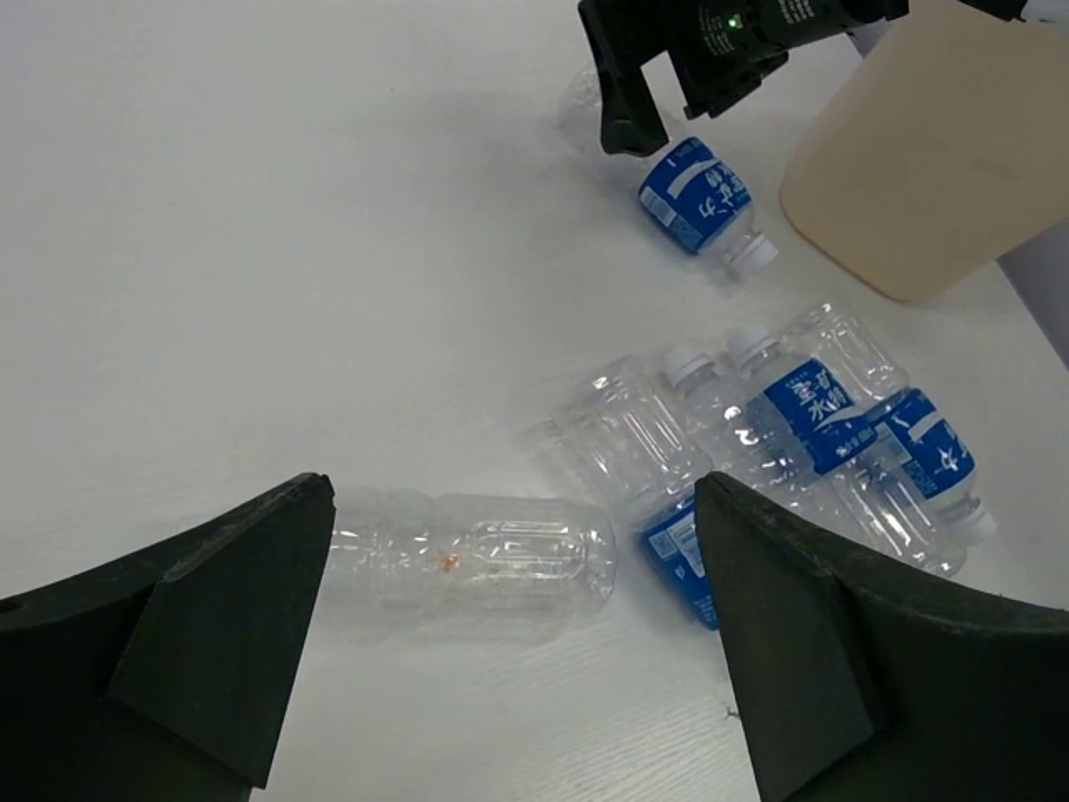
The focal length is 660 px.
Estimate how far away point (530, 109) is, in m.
0.533
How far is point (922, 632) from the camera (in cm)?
6.2
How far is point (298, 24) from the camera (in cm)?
48.8
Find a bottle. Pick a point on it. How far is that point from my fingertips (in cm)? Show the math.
Where the fingertips would meet: pixel (513, 481), depth ~ 14.9 cm
Bottle: pixel (689, 191), depth ~ 48.0 cm
Forward = object depth - fingertip depth = 48.0 - 14.9 = 33.1 cm
Right of the fingertips ~ 11.6 cm
Down from the fingertips ~ -17.8 cm
Straight-line distance = sqrt(forward**2 + right**2 + down**2) = sqrt(33.1**2 + 11.6**2 + (-17.8)**2) = 39.3 cm
